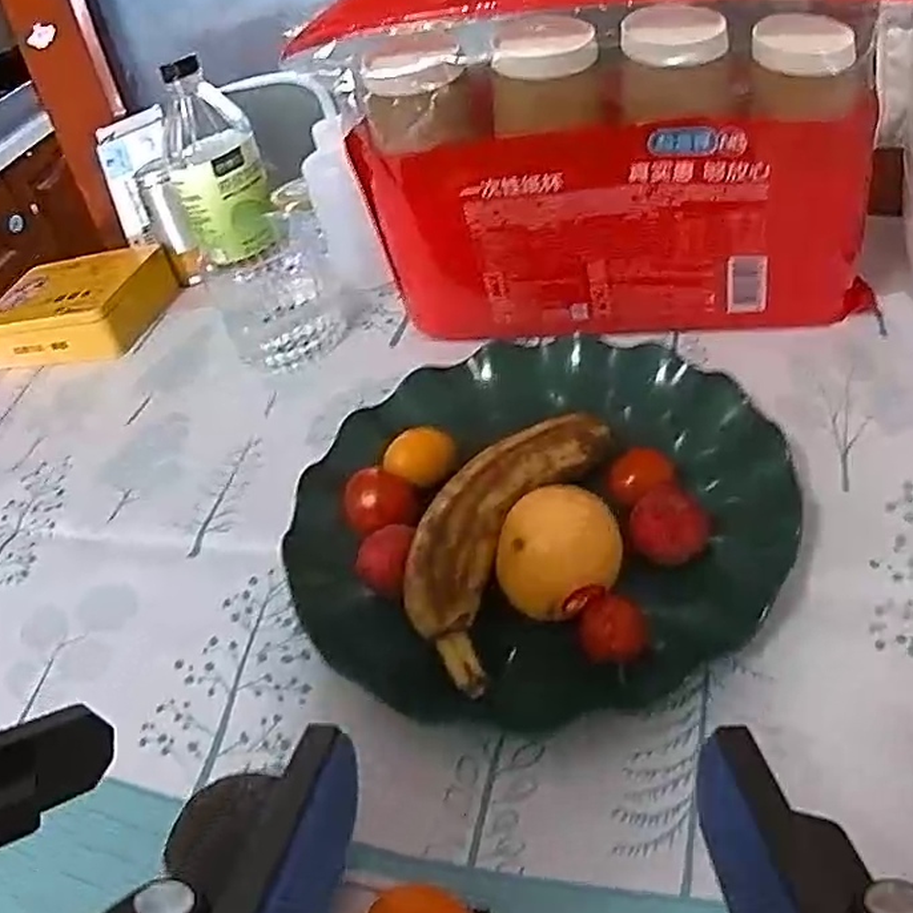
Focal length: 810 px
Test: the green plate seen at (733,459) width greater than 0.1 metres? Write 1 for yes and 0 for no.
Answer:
1
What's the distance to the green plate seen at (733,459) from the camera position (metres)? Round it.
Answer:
Depth: 0.38 metres.
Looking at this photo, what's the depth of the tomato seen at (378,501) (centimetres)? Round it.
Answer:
About 38 centimetres.
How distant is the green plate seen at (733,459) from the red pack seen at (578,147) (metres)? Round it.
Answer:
Somewhere around 0.18 metres.
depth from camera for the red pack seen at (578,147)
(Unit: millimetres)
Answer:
Roughly 380 millimetres.
